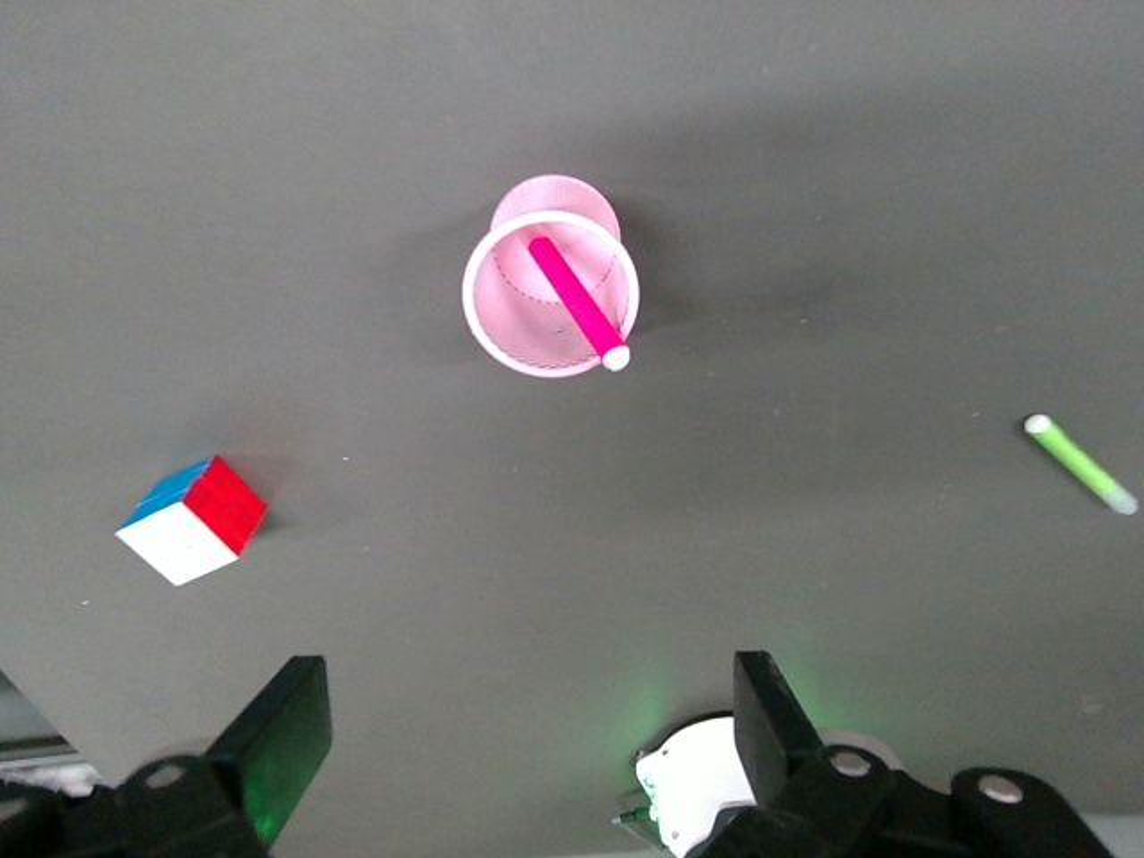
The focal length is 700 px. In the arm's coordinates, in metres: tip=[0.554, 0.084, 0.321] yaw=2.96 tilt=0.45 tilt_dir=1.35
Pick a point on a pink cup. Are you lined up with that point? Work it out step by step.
Pink cup: at (522, 322)
Going straight down, the gripper lands at: (567, 273)
Gap right in the image ~ -0.026 m
Gap up in the image ~ -0.013 m
Image right, in the arm's axes = (cos(yaw), sin(yaw)) = (cos(2.96), sin(2.96)) = (-0.984, 0.181)
Image up, in the arm's axes = (-sin(yaw), cos(yaw)) = (-0.181, -0.984)
Move = gap right * image right + gap up * image up = -0.026 * (-0.984, 0.181) + (-0.013) * (-0.181, -0.984) = (0.028, 0.008) m
Goal = tip + move = (0.554, 0.084) + (0.028, 0.008) = (0.582, 0.092) m
Length of the move = sqrt(0.028**2 + 0.008**2) = 0.029 m
Lined up (within 0.02 m)? 0.029 >= 0.02, so no
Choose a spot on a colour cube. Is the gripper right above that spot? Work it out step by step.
Colour cube: at (192, 526)
Going straight down, the gripper lands at: (567, 273)
Gap right in the image ~ -0.265 m
Gap up in the image ~ -0.157 m
Image right, in the arm's axes = (cos(yaw), sin(yaw)) = (cos(2.96), sin(2.96)) = (-0.984, 0.181)
Image up, in the arm's axes = (-sin(yaw), cos(yaw)) = (-0.181, -0.984)
Move = gap right * image right + gap up * image up = -0.265 * (-0.984, 0.181) + (-0.157) * (-0.181, -0.984) = (0.289, 0.107) m
Goal = tip + move = (0.554, 0.084) + (0.289, 0.107) = (0.843, 0.191) m
Length of the move = sqrt(0.289**2 + 0.107**2) = 0.308 m
Lined up (within 0.02 m)? 0.308 >= 0.02, so no
